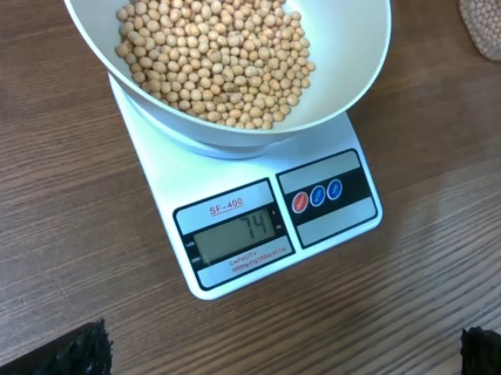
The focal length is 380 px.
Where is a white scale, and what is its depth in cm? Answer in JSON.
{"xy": [264, 205], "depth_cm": 25.8}
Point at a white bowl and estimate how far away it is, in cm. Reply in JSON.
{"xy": [345, 24], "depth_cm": 24.2}
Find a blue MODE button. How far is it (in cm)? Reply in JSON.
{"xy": [334, 186], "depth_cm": 27.7}
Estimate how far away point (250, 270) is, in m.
0.251
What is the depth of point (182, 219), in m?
0.238
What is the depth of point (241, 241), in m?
0.251
